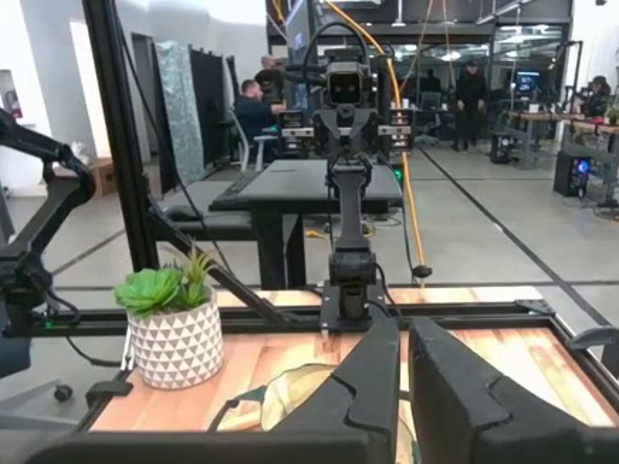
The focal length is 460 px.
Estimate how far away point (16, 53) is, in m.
4.65
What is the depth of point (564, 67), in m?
5.84
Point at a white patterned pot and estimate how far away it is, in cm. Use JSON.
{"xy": [176, 339], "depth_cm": 65.8}
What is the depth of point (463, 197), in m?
5.34
